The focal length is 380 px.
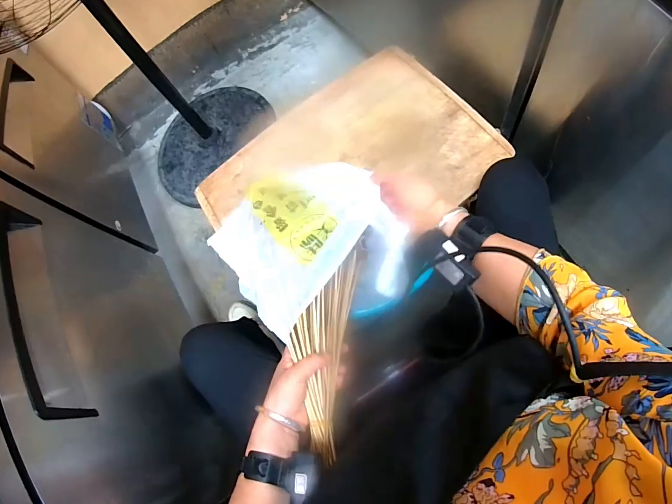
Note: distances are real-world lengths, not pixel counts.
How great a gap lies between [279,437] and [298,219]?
0.891 feet

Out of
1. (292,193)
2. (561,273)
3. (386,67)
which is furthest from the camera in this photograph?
(386,67)

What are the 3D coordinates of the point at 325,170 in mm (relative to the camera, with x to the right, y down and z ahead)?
(-16, -119, 545)

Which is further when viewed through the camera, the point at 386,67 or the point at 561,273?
the point at 386,67

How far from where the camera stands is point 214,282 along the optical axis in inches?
42.15

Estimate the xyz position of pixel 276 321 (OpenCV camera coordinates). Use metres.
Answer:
(-0.077, 0.089, 0.475)

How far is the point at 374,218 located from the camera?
17.99 inches

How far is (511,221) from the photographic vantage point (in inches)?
18.89

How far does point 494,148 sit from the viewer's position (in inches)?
22.91

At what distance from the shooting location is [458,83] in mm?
719

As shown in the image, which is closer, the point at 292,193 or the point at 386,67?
the point at 292,193

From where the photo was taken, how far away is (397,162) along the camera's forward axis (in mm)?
611

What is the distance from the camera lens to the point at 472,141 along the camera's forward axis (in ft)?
1.934

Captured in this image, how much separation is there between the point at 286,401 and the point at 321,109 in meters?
0.506

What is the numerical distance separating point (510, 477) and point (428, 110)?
0.587 m

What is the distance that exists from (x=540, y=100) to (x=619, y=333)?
0.488m

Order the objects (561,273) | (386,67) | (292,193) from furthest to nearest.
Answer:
(386,67)
(292,193)
(561,273)

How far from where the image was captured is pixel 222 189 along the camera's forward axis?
26.28 inches

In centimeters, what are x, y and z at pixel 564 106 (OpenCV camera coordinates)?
(39.9, -25.6, 53.7)

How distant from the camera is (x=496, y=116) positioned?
648mm

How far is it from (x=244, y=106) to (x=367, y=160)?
688 mm

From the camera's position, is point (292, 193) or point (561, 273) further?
point (292, 193)

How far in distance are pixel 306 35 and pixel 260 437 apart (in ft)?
4.303
